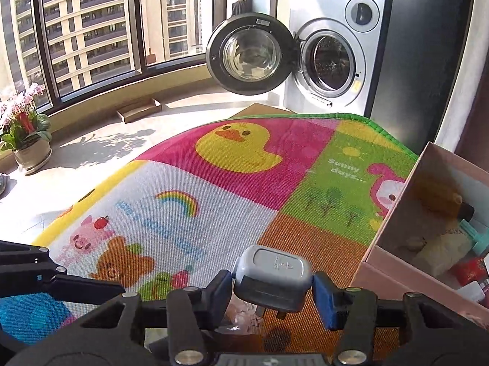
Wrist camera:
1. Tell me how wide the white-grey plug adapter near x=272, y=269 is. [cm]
I'd say 3.7 cm.
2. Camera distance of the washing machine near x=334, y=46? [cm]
That's 125.4 cm.
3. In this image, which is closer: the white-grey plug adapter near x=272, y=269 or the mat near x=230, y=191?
the white-grey plug adapter
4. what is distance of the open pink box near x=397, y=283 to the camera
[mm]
The open pink box near x=397, y=283 sits about 166 mm away.
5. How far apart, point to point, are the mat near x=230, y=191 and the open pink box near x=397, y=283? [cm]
That's roughly 19.8 cm.
